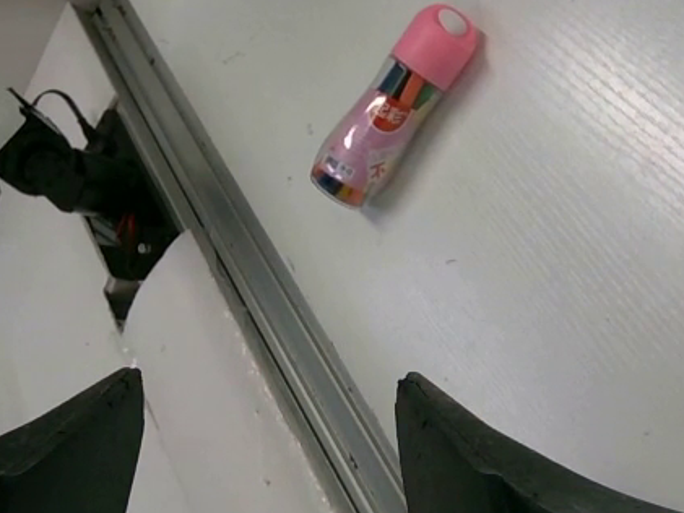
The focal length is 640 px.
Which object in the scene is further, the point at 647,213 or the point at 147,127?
the point at 147,127

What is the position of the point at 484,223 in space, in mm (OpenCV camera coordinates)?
(85, -19, 393)

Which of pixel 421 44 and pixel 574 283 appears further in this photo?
pixel 421 44

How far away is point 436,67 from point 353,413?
231 mm

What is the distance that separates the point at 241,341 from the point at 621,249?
0.289m

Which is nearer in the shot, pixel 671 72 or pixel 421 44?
pixel 671 72

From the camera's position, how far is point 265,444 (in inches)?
18.87

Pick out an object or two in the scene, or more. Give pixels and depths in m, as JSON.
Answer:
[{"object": "metal rail", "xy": [278, 309], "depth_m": 0.497}]

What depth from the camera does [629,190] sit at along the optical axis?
0.343 m

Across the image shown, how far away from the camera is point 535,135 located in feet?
1.246

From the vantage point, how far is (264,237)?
51.7 centimetres

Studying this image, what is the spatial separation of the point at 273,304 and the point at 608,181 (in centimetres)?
25.8

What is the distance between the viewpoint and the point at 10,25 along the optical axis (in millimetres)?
757

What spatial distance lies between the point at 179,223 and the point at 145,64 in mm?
206

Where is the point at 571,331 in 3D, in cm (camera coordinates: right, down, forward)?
(12.3, 4.1, 35.2)

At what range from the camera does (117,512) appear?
4.80 inches

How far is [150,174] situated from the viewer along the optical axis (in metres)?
0.610

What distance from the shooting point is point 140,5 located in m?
0.678
